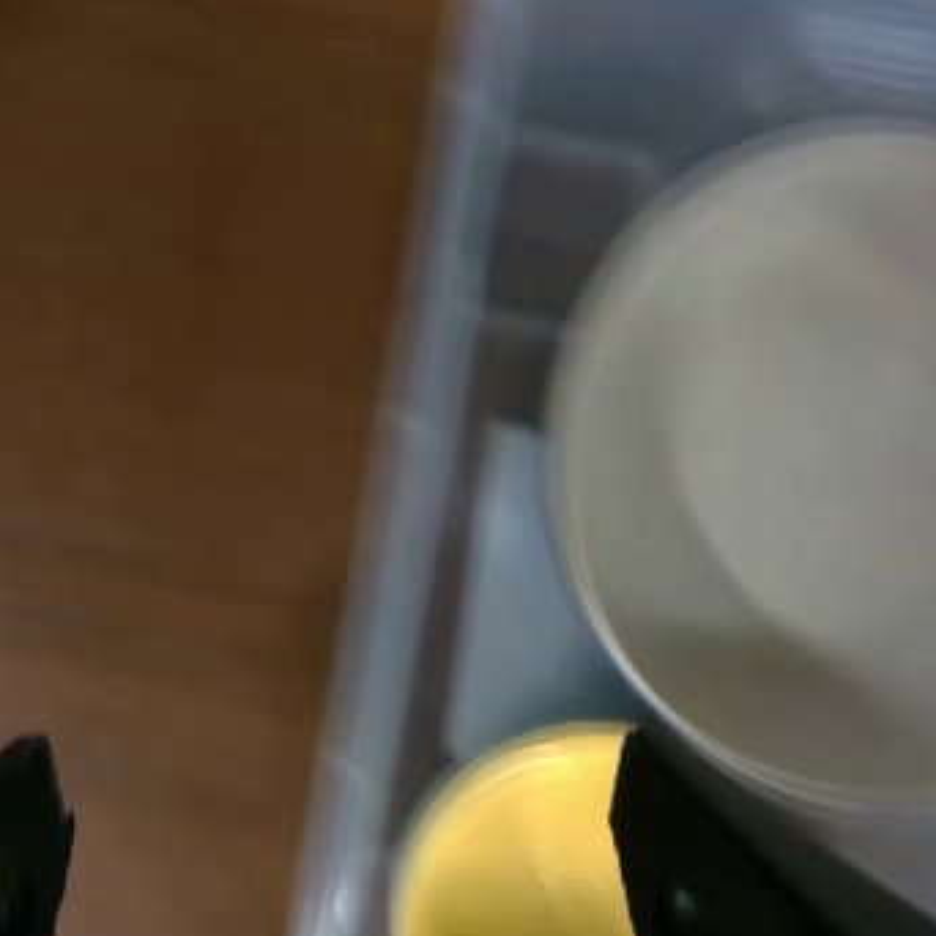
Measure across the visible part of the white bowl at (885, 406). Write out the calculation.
Actual size ≈ 20.3 cm
Edge pixels: (886, 130), (886, 808)
Size in the image = 808 - 130 = 678 px
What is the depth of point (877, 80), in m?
0.355
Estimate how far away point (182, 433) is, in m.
0.345
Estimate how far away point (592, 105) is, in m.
0.355
